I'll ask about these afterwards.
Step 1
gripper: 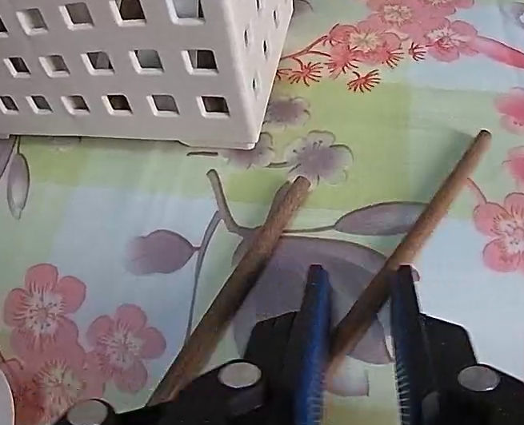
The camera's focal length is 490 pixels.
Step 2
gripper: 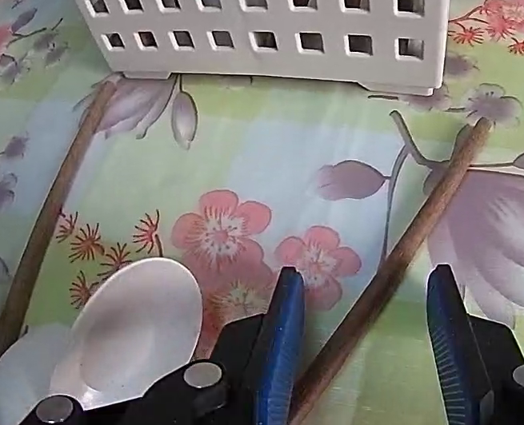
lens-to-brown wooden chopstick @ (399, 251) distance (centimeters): 13.6
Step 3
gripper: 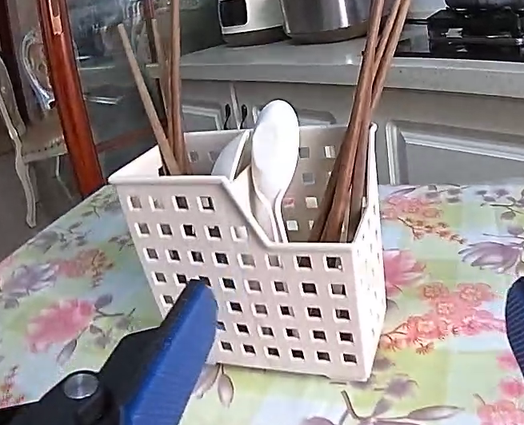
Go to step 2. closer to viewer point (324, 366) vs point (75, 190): point (324, 366)
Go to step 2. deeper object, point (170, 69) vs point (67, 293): point (170, 69)
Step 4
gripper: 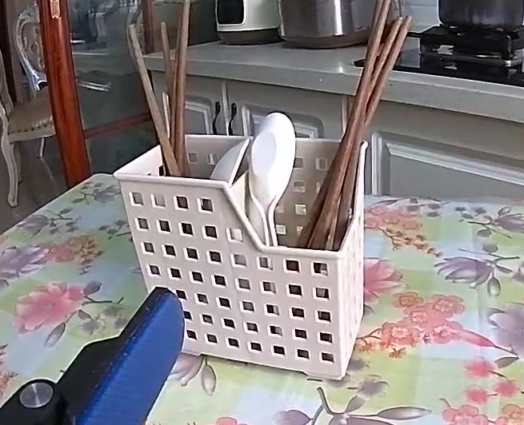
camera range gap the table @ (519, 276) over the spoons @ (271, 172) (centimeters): 10.4
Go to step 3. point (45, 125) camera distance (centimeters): 278.4
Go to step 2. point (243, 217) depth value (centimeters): 15.8
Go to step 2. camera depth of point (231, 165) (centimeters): 17.1
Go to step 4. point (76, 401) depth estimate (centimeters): 7.8
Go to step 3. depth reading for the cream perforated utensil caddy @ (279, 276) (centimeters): 28.0
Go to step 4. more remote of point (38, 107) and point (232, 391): point (38, 107)
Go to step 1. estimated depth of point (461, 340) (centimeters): 8.9
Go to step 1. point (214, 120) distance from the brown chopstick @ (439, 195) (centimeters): 7.4
